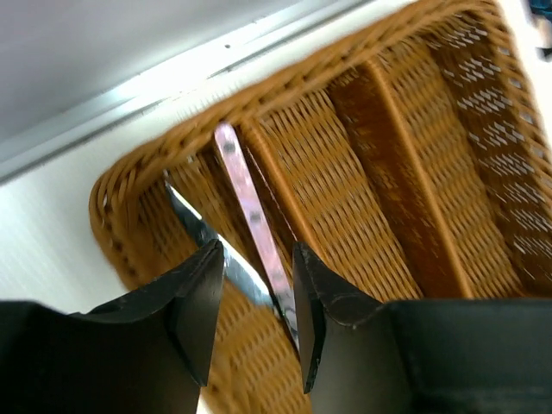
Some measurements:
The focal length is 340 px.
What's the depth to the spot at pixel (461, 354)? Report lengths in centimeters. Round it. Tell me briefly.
The camera is 3 cm from the spot at pixel (461, 354).
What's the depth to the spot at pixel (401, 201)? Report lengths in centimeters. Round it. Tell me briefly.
The camera is 26 cm from the spot at pixel (401, 201).
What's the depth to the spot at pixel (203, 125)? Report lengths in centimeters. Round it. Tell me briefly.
The camera is 18 cm from the spot at pixel (203, 125).
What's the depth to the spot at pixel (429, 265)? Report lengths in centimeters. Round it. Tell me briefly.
The camera is 26 cm from the spot at pixel (429, 265).
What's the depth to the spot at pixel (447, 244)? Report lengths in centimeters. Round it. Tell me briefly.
The camera is 23 cm from the spot at pixel (447, 244).
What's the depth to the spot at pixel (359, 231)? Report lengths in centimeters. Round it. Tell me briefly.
The camera is 27 cm from the spot at pixel (359, 231).
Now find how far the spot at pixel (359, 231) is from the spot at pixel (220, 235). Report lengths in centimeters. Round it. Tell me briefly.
11 cm
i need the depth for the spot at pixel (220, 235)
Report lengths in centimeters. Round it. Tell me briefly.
About 25 cm.
